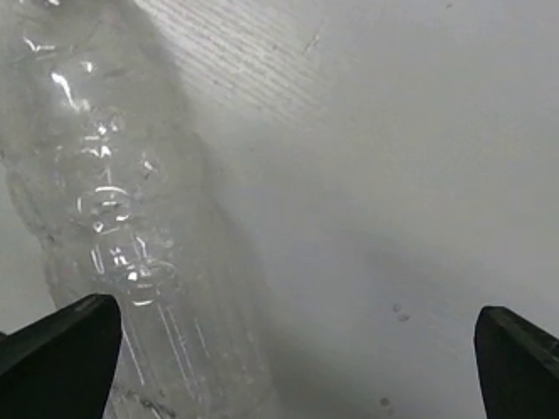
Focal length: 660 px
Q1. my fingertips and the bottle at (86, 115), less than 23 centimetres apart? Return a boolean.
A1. True

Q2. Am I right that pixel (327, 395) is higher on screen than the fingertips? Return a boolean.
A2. False

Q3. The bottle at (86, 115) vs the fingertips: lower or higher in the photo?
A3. Higher

